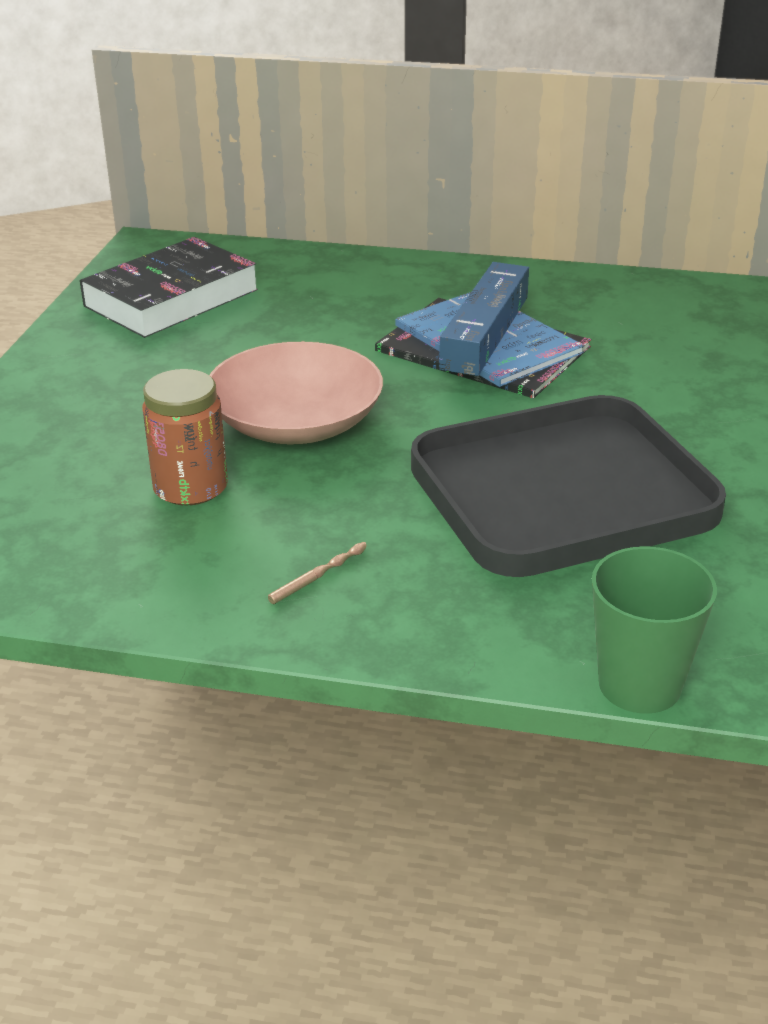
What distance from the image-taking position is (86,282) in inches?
61.77

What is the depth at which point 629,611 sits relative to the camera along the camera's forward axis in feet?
3.403

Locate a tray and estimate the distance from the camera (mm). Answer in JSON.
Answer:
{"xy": [564, 484], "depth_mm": 1264}

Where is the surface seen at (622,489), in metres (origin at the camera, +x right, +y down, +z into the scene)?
(0.228, -0.021, 1.256)

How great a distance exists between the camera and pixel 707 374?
4.740 ft

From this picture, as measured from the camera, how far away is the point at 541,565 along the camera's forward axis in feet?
3.771

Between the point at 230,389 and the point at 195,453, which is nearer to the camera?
the point at 195,453

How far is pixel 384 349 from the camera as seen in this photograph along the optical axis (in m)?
1.487

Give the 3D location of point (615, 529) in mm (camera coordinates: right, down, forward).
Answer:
(205, 15, 1166)

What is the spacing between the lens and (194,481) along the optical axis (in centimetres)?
122.4

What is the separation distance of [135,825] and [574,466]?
0.976 meters

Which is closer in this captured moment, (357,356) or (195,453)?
(195,453)

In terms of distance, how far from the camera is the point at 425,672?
105.0 centimetres

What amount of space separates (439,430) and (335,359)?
172 mm

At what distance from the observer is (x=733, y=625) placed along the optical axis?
3.591 ft

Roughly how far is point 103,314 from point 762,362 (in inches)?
30.25

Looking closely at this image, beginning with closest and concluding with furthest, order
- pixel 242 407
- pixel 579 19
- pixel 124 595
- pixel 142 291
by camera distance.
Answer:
pixel 124 595
pixel 242 407
pixel 142 291
pixel 579 19

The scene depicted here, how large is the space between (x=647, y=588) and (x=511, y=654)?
0.123 m
